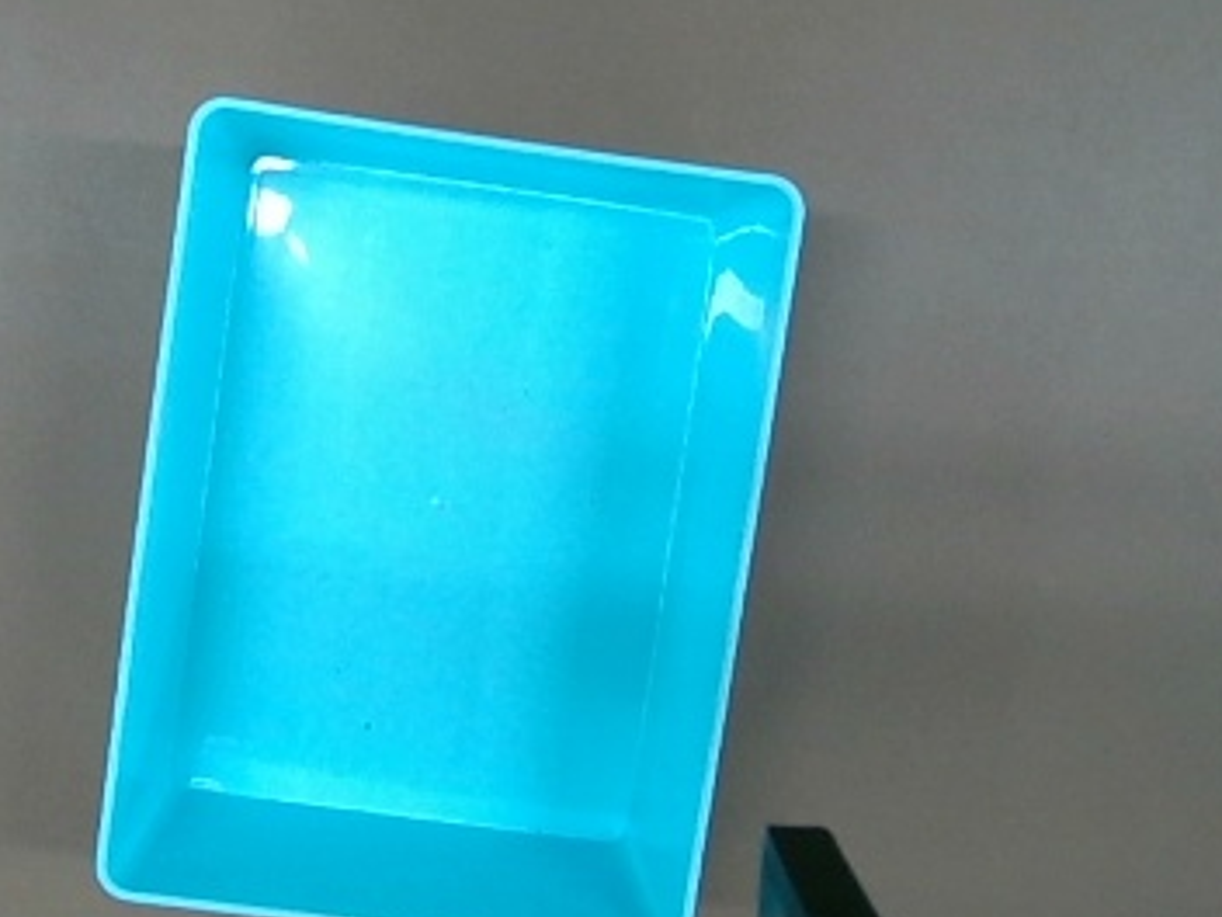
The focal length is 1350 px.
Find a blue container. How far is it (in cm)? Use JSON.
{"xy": [463, 404], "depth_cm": 63.0}
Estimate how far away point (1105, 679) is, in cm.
65.0
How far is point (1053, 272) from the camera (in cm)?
63.6
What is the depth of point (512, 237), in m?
0.625
